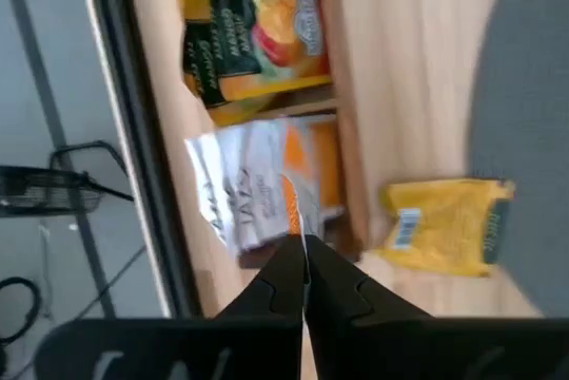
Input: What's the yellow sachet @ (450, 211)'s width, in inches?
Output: 2.5 in
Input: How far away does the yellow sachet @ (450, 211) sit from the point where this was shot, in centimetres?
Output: 20.5 cm
